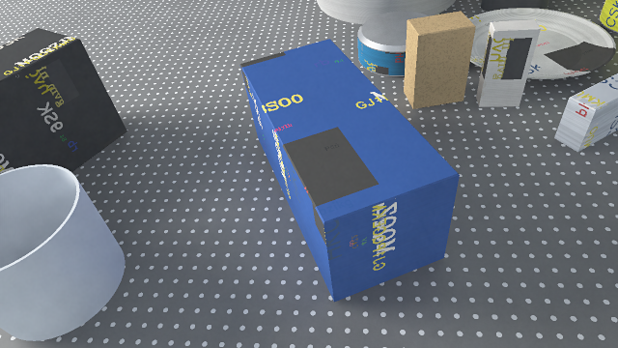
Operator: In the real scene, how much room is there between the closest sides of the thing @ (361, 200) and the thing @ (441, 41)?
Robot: 65 millimetres
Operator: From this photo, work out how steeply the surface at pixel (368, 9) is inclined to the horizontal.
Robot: 72 deg
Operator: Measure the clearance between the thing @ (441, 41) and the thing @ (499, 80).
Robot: 12 millimetres
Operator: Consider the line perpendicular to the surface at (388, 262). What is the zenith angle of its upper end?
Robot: 90 deg
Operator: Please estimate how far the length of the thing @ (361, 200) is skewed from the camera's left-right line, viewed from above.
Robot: 70 deg
